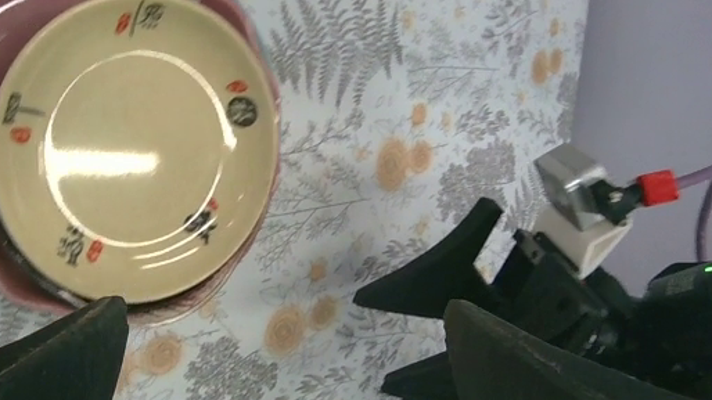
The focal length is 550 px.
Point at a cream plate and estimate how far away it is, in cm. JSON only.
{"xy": [132, 137], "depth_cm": 26.5}
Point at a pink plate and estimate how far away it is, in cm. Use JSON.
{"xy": [0, 2], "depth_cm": 23.4}
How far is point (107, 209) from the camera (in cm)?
26.8
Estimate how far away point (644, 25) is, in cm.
66.9
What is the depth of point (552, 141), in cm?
67.3
